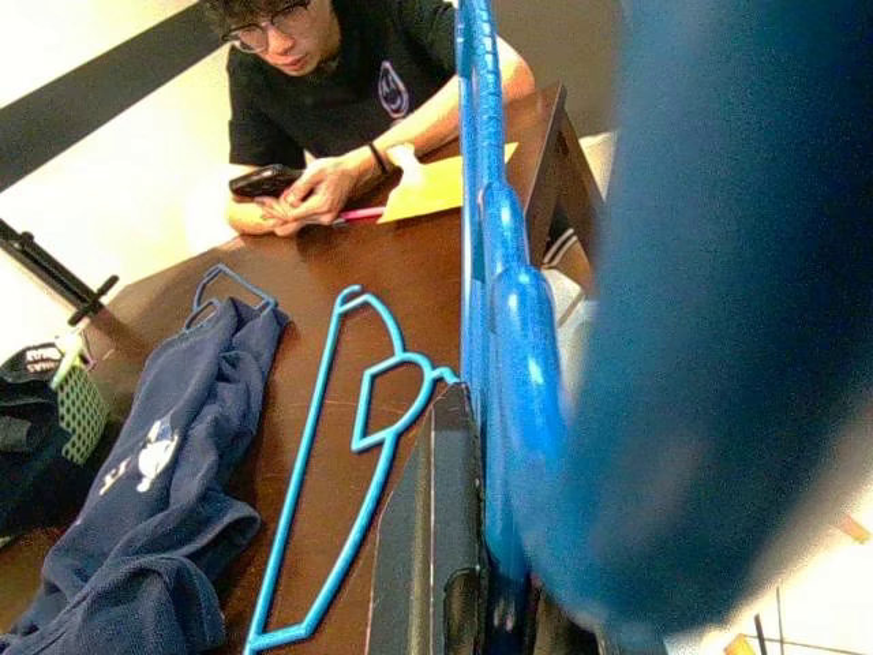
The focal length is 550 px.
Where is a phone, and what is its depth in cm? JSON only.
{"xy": [274, 178], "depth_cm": 66.4}
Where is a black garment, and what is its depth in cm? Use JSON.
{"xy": [398, 41], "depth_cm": 83.0}
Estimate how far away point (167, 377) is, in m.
0.519
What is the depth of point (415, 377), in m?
0.382
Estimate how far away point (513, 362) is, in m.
0.052
